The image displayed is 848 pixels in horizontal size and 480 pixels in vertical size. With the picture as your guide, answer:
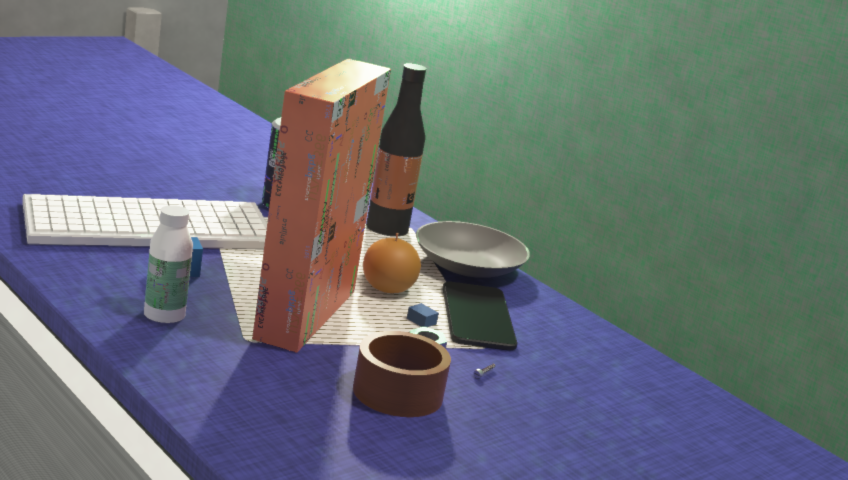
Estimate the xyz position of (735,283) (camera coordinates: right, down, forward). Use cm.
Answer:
(42.5, 5.9, 162.4)

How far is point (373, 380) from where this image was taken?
1.178 m

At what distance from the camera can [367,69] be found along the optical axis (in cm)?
131.4

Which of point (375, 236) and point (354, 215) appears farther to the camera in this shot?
point (375, 236)

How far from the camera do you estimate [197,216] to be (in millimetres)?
1531

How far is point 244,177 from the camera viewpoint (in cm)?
174.6

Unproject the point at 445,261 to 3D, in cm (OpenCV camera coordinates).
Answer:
(2.7, 2.7, 150.5)

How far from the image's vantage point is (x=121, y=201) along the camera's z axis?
5.024 feet

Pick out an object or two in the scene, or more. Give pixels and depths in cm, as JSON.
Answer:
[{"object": "bowl", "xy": [471, 248], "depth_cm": 161.7}]

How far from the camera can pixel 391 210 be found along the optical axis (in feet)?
5.290

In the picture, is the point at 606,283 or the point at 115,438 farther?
the point at 606,283

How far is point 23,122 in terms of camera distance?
1.804 metres

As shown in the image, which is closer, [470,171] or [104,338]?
[104,338]

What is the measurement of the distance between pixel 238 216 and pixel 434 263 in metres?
0.263

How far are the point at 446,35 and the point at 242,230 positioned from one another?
66.0 cm

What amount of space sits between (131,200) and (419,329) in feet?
1.499

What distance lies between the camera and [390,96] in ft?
7.039

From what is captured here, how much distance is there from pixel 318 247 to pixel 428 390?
0.630ft
